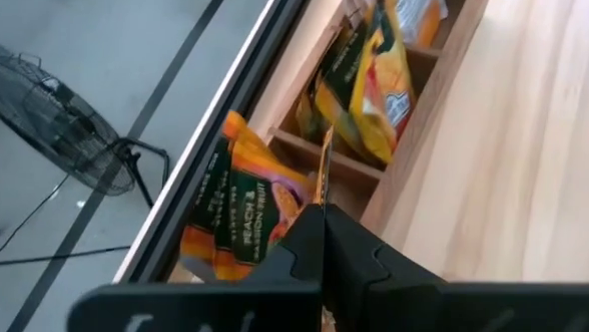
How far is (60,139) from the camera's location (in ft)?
3.335

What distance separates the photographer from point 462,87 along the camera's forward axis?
214 millimetres

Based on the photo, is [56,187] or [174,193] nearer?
[174,193]

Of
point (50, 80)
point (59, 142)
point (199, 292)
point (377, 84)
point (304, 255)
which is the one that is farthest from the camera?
point (59, 142)

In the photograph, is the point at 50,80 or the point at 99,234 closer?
the point at 50,80

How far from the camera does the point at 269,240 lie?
138 mm

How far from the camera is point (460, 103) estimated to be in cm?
21.0

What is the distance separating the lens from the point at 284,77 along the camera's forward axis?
25.1 centimetres

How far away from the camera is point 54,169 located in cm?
142.2

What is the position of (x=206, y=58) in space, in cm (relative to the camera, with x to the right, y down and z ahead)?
(-39.5, -48.3, 145.5)

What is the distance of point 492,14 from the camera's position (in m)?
0.229

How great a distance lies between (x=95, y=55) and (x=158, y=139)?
29.46 inches

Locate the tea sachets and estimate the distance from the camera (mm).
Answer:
(371,92), 149 mm

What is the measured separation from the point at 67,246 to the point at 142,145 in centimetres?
47.7

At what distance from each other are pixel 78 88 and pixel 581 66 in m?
1.913

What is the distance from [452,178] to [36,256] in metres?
1.588

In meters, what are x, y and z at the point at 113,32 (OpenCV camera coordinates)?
(-0.970, -0.714, 1.716)

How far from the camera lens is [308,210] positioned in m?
0.098
